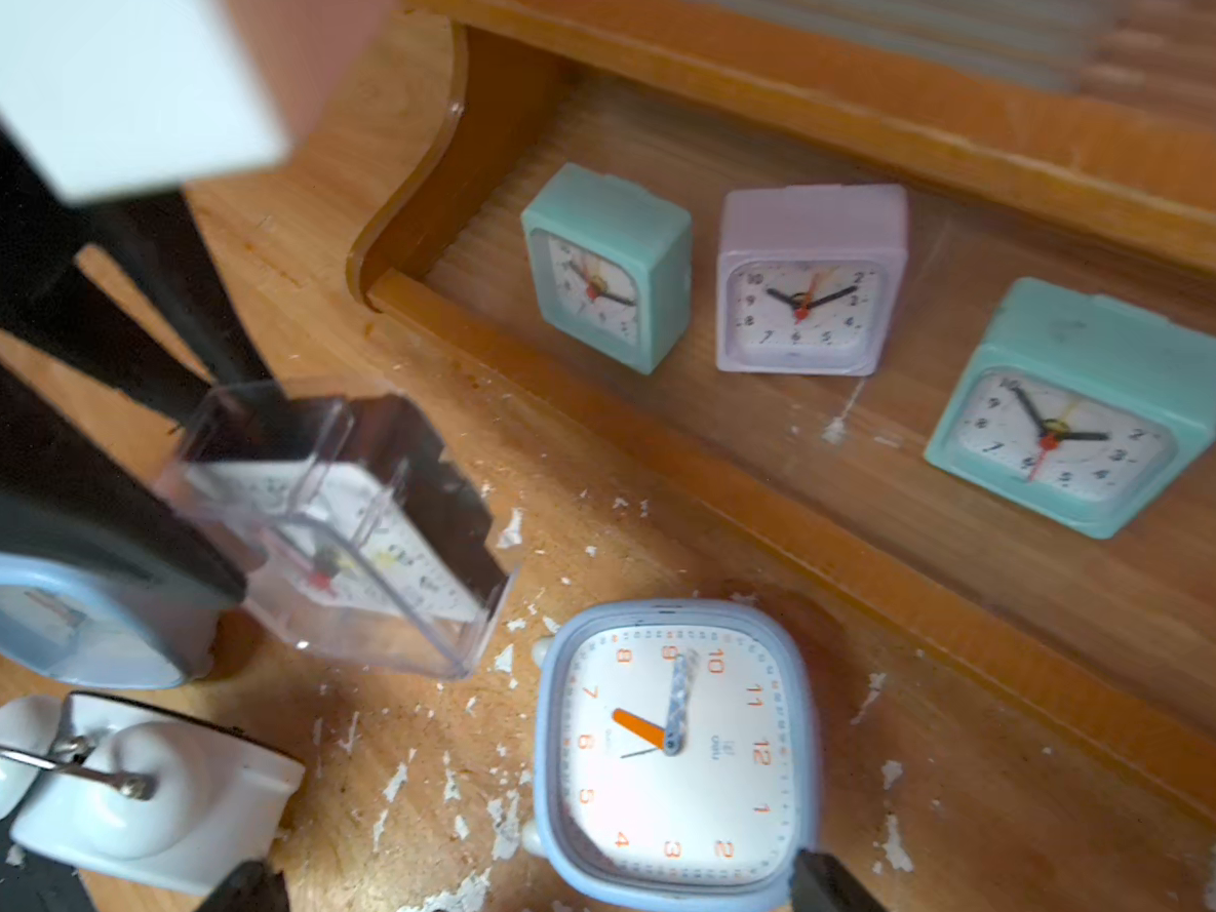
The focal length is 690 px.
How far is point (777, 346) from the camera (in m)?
0.269
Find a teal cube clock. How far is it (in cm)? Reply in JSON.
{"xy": [1092, 401], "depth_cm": 19.4}
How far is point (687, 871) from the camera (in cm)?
22.0
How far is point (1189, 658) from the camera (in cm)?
22.8
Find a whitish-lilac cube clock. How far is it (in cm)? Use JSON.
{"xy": [812, 243], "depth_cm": 23.2}
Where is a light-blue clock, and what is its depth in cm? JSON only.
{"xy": [605, 234], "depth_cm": 25.5}
